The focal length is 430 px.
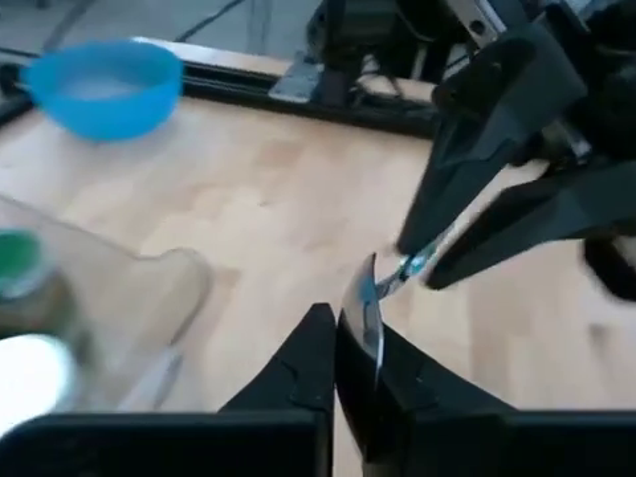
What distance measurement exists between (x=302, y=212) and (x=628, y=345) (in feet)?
0.966

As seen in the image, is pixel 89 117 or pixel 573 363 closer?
pixel 573 363

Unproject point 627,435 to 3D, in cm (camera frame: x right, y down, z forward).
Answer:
(2.5, 1.6, 3.6)

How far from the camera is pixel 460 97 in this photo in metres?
0.171

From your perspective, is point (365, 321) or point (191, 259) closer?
point (365, 321)

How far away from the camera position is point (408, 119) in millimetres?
557

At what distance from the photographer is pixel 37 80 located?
47.6cm

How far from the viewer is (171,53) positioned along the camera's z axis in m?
0.520

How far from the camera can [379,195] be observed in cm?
46.8

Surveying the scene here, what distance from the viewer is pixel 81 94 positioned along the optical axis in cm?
52.8

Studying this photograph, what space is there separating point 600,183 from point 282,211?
1.012 ft

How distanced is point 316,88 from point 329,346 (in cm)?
55.1

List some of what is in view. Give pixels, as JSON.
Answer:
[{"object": "metal utensil", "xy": [370, 304]}]

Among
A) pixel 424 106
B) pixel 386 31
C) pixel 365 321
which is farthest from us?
pixel 424 106

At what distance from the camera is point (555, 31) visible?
0.490 feet

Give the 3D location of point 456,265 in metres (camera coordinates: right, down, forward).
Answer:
(0.047, 0.009, 0.148)

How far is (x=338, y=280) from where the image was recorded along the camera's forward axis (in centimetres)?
36.8

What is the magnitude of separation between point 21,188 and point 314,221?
29.4 centimetres
